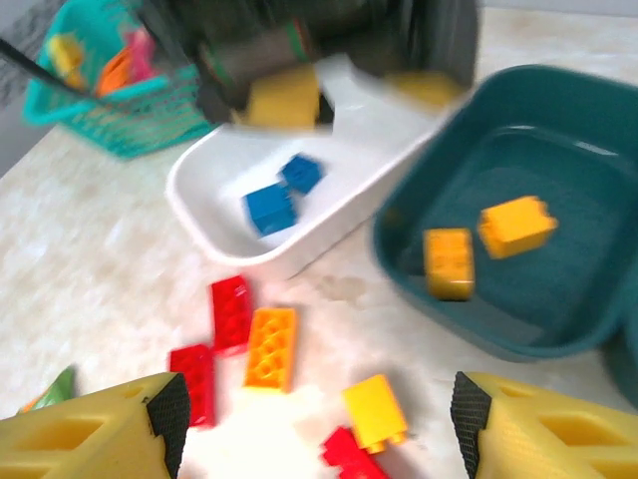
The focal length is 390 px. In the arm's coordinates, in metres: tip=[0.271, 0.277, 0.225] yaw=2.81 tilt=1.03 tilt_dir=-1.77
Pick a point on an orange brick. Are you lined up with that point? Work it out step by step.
Orange brick: at (271, 347)
Going straight down, the gripper lands at: (388, 455)
Gap right in the picture: about -0.084 m
Gap up in the picture: about 0.078 m
Picture right, in the arm's axes = (cos(yaw), sin(yaw)) = (cos(2.81), sin(2.81)) = (-0.946, 0.326)
Picture up, in the arm's axes = (-sin(yaw), cos(yaw)) = (-0.326, -0.946)
Move = gap right * picture right + gap up * picture up = -0.084 * (-0.946, 0.326) + 0.078 * (-0.326, -0.946) = (0.054, -0.101) m
Target = tip + move = (0.271, 0.277) + (0.054, -0.101) = (0.325, 0.176) m
Distance to move = sqrt(0.054^2 + (-0.101)^2) = 0.115 m
Lined up (within 0.02 m)? 0.115 >= 0.02, so no
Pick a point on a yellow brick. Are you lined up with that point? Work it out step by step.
Yellow brick: at (373, 409)
Going straight down, the gripper lands at: (388, 455)
Gap right in the picture: about -0.006 m
Gap up in the picture: about 0.026 m
Picture right, in the arm's axes = (cos(yaw), sin(yaw)) = (cos(2.81), sin(2.81)) = (-0.946, 0.326)
Picture up, in the arm's axes = (-sin(yaw), cos(yaw)) = (-0.326, -0.946)
Move = gap right * picture right + gap up * picture up = -0.006 * (-0.946, 0.326) + 0.026 * (-0.326, -0.946) = (-0.003, -0.027) m
Target = tip + move = (0.271, 0.277) + (-0.003, -0.027) = (0.268, 0.250) m
Distance to move = sqrt((-0.003)^2 + (-0.027)^2) = 0.027 m
Lined up (within 0.02 m)? 0.027 >= 0.02, so no
